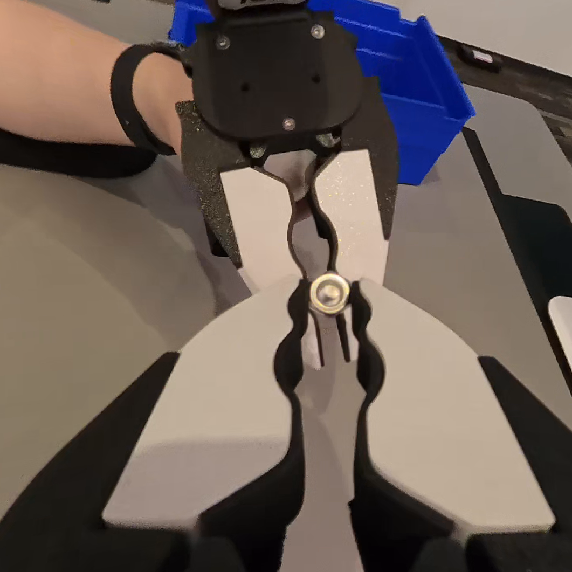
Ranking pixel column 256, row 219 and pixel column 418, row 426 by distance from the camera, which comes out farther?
pixel column 256, row 219

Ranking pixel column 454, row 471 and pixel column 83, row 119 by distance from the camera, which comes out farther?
pixel column 83, row 119

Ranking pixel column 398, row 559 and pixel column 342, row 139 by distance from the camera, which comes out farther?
pixel column 398, row 559

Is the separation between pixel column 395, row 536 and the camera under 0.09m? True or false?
true

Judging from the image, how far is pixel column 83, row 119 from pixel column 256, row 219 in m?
0.214

